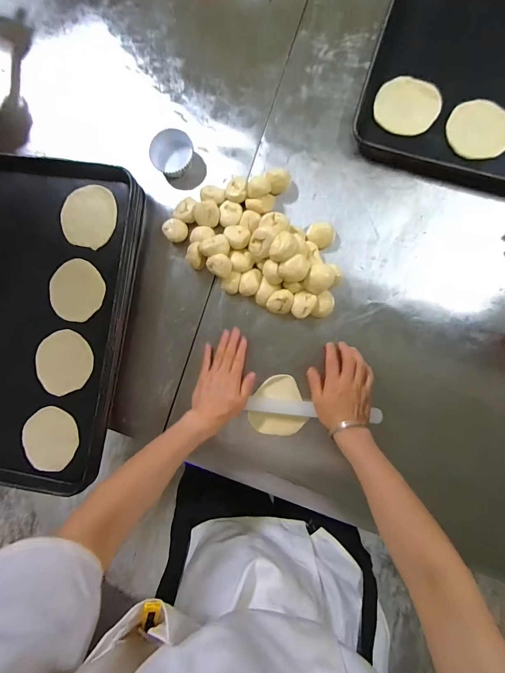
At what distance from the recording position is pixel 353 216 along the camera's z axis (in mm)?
616

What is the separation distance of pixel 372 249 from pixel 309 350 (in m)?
0.22

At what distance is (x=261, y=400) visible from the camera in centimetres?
60.7

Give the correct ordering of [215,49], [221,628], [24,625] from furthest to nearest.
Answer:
1. [215,49]
2. [221,628]
3. [24,625]

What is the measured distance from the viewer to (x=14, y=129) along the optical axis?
70.8 cm

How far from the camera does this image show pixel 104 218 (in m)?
0.61

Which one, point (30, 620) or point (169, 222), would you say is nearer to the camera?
point (30, 620)

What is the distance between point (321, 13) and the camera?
63.2 centimetres

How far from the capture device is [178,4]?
669 millimetres

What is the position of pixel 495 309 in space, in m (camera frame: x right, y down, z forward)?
(0.429, -0.048, 0.578)

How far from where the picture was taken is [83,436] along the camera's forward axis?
1.919ft

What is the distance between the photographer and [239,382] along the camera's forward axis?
0.58 m

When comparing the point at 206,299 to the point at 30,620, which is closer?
the point at 30,620

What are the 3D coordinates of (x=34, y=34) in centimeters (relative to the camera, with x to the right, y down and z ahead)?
(-46.2, -64.1, 69.5)

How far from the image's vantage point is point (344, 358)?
1.876 ft

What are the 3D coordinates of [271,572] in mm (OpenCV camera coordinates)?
(27, 333, 461)

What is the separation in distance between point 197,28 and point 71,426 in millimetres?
821

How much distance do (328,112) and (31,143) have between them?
0.62m

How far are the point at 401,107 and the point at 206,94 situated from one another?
1.235 feet

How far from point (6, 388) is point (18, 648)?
62.8 cm

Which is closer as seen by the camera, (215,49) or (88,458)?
(88,458)

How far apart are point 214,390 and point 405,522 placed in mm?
330

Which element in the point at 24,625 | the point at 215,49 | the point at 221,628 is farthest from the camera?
the point at 215,49
